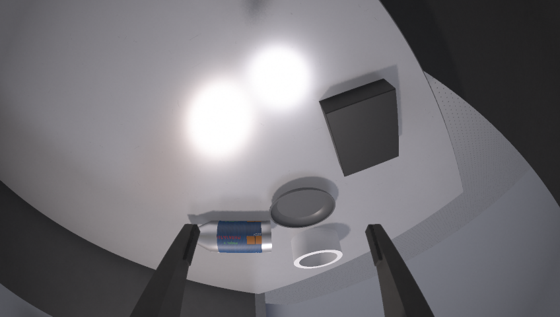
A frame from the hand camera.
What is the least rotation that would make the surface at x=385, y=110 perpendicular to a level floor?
90°.
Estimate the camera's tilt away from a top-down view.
42°.
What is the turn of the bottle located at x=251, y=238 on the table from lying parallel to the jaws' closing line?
4°.
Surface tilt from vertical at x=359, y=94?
0°.
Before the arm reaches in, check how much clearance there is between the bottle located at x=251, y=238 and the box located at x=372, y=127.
14.3 centimeters.
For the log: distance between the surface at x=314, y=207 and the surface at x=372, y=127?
17.0 centimeters.
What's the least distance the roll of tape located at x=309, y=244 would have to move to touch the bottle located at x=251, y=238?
5.7 centimeters.
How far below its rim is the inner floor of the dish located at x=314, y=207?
1.3 centimeters.
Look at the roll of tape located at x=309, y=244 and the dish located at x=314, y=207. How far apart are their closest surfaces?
4.1 centimeters.
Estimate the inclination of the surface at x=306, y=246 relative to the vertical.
0°.
